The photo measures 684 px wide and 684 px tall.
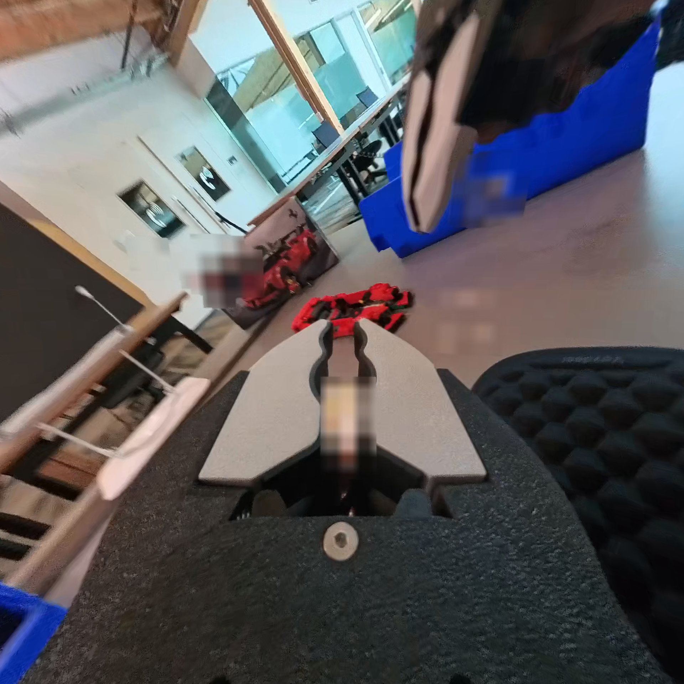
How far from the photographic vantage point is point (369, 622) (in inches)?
1.62

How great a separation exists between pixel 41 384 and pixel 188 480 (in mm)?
530

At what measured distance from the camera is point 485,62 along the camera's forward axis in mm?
127

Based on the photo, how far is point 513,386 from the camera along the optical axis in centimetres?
17.1

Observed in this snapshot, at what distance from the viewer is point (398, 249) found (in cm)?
41.2

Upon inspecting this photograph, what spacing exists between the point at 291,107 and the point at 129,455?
6052 millimetres

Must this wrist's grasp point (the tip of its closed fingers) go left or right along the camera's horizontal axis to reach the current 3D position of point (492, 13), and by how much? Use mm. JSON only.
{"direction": "right", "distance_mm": 63}

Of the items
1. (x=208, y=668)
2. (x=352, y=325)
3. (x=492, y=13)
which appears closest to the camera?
(x=208, y=668)

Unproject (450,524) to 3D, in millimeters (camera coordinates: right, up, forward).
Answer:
(20, -33, 52)

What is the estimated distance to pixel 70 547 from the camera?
402mm

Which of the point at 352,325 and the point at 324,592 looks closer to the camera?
the point at 324,592

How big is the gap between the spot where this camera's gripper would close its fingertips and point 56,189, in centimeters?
515.6

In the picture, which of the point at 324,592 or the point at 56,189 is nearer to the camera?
the point at 324,592

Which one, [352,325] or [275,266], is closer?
[352,325]

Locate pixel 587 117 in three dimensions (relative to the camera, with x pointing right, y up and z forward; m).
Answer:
(0.225, 0.206, 0.263)

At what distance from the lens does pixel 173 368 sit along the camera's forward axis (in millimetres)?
3721

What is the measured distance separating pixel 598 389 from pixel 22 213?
5.294m

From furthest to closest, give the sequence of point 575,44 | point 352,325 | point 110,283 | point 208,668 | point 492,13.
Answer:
point 110,283 > point 352,325 > point 575,44 > point 492,13 > point 208,668

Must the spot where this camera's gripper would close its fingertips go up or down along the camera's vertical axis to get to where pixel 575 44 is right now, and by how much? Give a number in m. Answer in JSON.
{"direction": "up", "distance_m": 0.140}

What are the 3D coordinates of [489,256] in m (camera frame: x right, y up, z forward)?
(0.155, 0.090, 0.302)

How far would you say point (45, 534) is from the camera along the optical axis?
1.443 meters

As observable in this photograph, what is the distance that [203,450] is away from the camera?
0.070 meters

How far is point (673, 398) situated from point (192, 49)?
607.4 centimetres

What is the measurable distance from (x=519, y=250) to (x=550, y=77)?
151 millimetres

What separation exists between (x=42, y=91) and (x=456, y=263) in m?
5.249

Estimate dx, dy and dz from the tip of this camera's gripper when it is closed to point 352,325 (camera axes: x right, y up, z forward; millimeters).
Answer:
(12, 10, 185)

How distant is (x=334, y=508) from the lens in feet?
0.521
